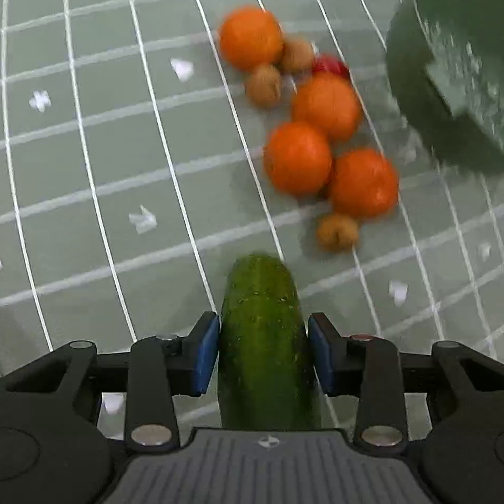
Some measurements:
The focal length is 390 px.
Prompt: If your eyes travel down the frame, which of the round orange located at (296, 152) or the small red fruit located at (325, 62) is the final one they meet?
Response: the round orange

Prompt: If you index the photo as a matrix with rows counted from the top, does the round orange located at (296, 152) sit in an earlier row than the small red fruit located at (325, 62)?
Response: no

